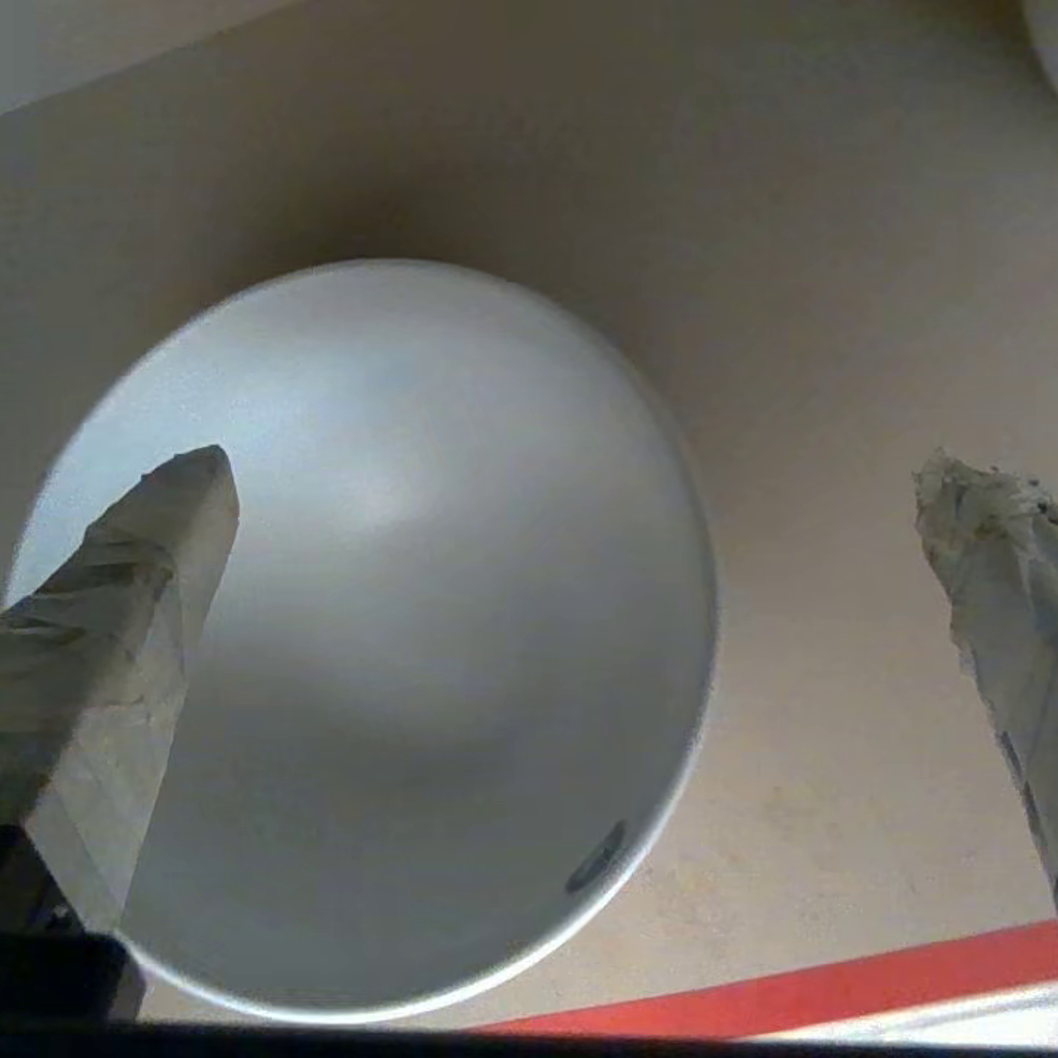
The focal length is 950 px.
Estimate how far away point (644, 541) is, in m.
0.157
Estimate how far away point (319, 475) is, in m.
0.199
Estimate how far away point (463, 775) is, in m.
0.175
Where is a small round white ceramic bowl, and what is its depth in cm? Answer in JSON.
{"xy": [434, 619], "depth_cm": 19.4}
